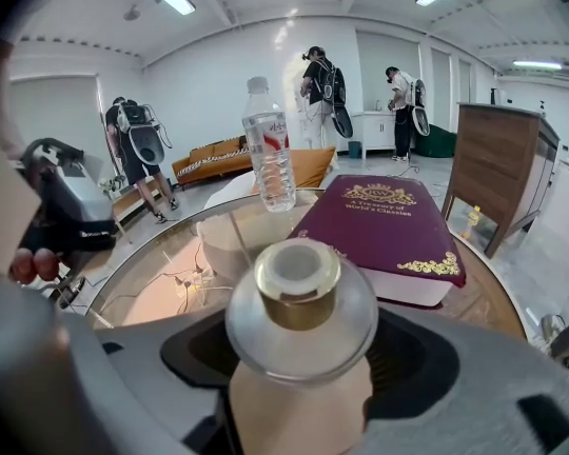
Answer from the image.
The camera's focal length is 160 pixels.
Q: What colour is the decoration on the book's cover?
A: The decoration on the cover is gold.
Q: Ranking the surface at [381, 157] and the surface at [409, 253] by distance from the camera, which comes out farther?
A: the surface at [381, 157]
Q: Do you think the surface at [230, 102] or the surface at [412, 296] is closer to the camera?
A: the surface at [412, 296]
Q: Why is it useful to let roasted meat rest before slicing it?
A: Resting lets the juices settle back through the meat, so less runs out when you cut it.
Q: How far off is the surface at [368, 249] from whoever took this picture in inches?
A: 4.8 inches
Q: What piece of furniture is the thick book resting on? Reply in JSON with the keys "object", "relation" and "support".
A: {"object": "thick book", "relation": "on", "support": "round glass-topped table"}
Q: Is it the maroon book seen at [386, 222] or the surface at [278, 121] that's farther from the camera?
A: the surface at [278, 121]
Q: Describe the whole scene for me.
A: This is a wide, bright room with white walls, seen from just above a round table that holds a book and a plastic bottle. Three people wearing bulky gear on their backs stand in the background. There is also a wooden cabinet to the right and a low brown seat or bed further back.
